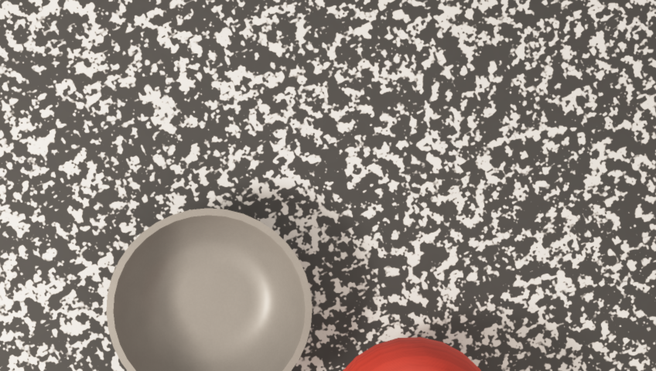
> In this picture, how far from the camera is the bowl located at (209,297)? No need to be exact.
45 cm
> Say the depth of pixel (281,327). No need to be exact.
45 cm
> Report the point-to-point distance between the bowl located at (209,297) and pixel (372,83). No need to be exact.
12 cm
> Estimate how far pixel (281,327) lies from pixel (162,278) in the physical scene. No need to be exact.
6 cm
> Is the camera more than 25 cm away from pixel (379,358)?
Yes
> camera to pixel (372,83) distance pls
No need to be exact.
45 cm
